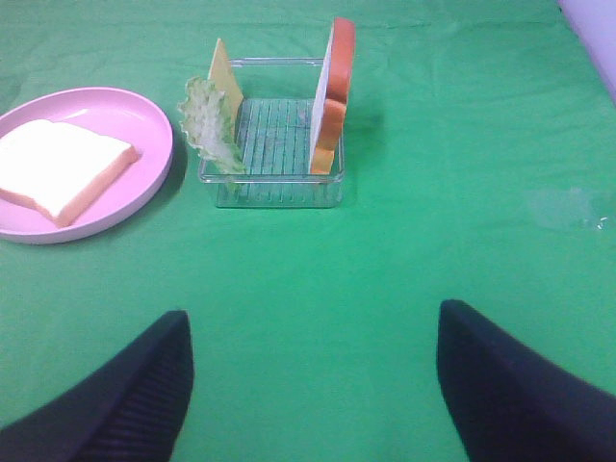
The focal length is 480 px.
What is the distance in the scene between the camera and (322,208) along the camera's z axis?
46.2 cm

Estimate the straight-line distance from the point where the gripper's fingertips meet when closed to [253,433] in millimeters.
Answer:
245

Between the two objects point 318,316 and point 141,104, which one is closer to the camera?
point 318,316

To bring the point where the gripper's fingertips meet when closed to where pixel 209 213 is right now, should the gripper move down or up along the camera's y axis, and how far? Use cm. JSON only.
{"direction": "up", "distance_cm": 3.1}

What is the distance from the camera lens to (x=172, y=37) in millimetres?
670

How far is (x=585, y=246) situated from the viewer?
0.429 m

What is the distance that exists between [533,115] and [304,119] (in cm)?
25.9

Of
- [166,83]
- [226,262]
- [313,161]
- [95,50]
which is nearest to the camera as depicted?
[226,262]

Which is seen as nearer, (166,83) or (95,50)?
(166,83)

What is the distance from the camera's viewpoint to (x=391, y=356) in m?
0.365

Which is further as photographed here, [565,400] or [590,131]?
[590,131]

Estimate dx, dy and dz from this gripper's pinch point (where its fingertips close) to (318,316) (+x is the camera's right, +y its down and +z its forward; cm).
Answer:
(0.8, 5.2, 26.7)

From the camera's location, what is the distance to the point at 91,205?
46.4 centimetres

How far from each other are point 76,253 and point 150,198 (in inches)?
3.16

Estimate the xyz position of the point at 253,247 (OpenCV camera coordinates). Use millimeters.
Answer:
(-49, 31, 433)

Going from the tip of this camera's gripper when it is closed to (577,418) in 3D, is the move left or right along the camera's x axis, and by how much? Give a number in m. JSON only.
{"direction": "right", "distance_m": 0.038}

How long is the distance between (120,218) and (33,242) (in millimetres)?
73

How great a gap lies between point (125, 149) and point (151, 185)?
7.0cm

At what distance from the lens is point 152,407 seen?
0.302ft

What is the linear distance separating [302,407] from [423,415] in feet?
0.275

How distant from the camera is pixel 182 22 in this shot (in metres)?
0.695

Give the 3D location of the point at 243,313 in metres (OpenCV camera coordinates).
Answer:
(-0.052, 0.081, 0.390)

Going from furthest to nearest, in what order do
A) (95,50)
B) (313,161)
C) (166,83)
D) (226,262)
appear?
(95,50), (166,83), (313,161), (226,262)

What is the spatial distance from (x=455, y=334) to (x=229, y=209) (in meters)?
0.373

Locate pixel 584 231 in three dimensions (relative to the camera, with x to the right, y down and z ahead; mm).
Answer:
(251, 17, 440)

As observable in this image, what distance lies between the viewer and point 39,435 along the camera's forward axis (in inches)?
2.69

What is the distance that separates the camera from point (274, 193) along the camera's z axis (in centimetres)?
45.5
